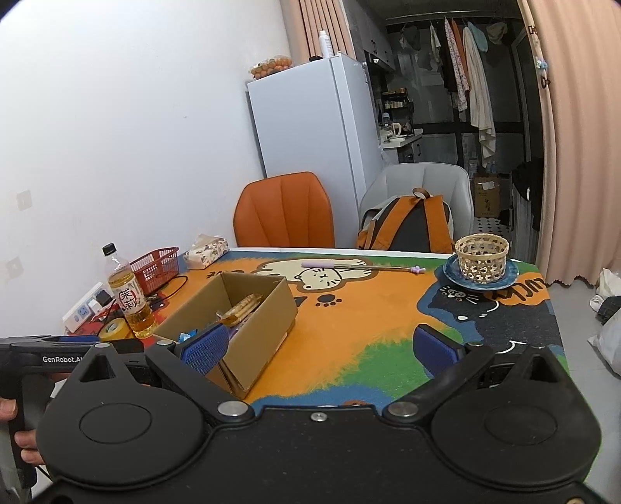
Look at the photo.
Taking depth into account, the point at column 508, row 162 and the point at column 263, row 24 are 282.9 cm apart.
Seen from the camera, the point at column 262, row 307 lies at a depth of 42.8 cm.
From the camera's viewpoint, the farther of the point at column 263, row 24 and the point at column 406, row 16 is the point at column 406, row 16.
Of the point at column 508, row 162 and the point at column 465, row 219, the one nearer the lens is the point at column 465, row 219.
The point at column 94, row 255 has a depth from the camera of 75.2 cm.
The camera is separated from the point at column 411, row 255 by 70.5 cm.
From the point at column 411, row 255 to the point at column 94, row 255 it is 98.1 cm.
